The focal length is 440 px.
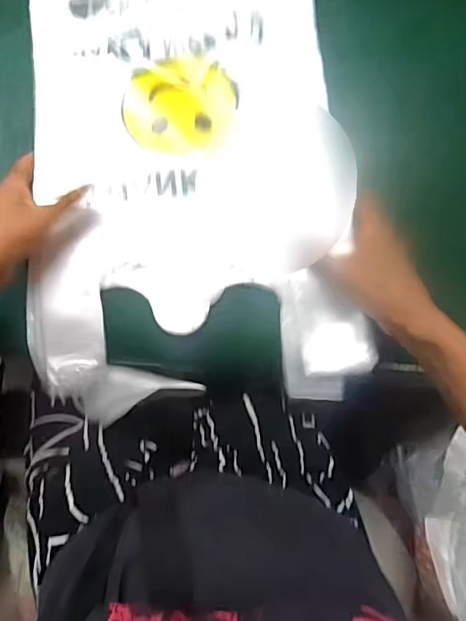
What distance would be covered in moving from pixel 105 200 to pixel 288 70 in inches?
9.02

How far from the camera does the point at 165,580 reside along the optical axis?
13.51 inches

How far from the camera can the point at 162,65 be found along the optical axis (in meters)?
0.423

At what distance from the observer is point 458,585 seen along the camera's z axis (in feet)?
1.570

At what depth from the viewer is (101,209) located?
0.420 m

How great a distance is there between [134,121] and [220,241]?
15.3cm

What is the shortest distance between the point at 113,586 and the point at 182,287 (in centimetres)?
24.4

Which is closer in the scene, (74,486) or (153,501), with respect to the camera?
(153,501)

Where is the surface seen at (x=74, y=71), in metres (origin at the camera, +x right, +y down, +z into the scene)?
(-0.166, -0.251, 0.418)

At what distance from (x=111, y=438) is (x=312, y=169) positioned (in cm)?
38.1

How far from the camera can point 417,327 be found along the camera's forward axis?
14.25 inches

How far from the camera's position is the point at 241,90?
16.61 inches

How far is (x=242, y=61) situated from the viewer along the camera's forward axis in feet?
1.383

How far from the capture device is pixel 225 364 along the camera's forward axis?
1.842 ft

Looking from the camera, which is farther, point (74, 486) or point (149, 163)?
point (74, 486)

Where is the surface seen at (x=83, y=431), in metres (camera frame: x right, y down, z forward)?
(-0.179, 0.142, 0.525)

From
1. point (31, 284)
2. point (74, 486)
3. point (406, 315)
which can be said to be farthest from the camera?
point (74, 486)

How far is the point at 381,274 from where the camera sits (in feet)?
1.241

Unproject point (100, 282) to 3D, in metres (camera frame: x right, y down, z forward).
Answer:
(-0.131, -0.029, 0.421)

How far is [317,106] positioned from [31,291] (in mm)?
337

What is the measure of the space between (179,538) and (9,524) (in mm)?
353

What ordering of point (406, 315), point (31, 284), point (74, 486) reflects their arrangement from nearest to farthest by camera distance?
1. point (406, 315)
2. point (31, 284)
3. point (74, 486)

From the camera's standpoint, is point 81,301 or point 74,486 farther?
point 74,486
